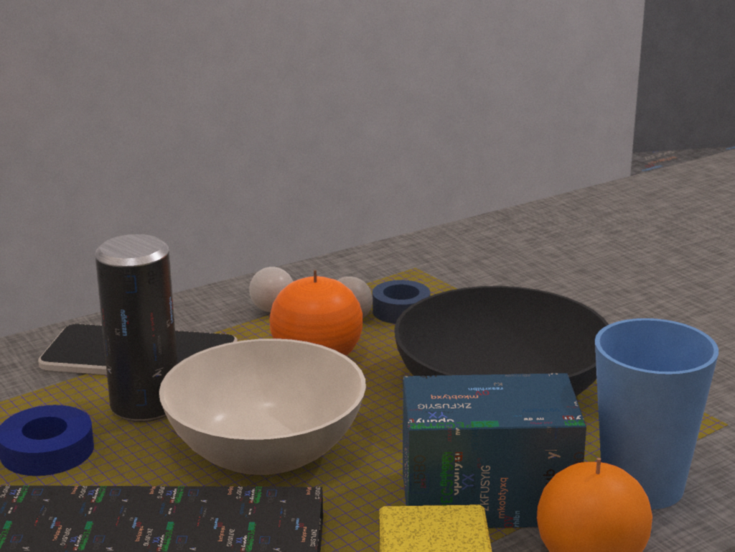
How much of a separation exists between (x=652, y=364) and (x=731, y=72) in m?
2.92

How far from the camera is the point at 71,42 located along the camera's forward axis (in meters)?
1.28

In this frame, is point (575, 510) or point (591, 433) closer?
point (575, 510)

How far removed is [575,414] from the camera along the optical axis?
82.3 cm

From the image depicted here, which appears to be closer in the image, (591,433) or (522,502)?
(522,502)

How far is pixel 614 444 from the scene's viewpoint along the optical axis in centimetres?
84.8

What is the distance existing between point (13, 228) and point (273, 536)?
2.092ft

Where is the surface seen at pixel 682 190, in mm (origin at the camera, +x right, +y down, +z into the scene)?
(345, -93, 1411)

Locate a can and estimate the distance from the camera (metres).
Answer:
[136,323], 0.927 metres

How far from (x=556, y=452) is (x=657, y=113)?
2945mm

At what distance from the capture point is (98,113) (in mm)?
1320

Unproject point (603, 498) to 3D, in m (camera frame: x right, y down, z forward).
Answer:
(0.140, 0.132, 0.766)

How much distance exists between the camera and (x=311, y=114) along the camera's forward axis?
4.800 feet

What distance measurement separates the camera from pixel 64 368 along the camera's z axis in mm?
1034

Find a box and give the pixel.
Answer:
[489, 441]

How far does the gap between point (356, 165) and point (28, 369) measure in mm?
584

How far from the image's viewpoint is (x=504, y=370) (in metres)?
1.03

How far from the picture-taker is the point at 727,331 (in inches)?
43.24

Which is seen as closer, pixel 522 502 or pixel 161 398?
pixel 522 502
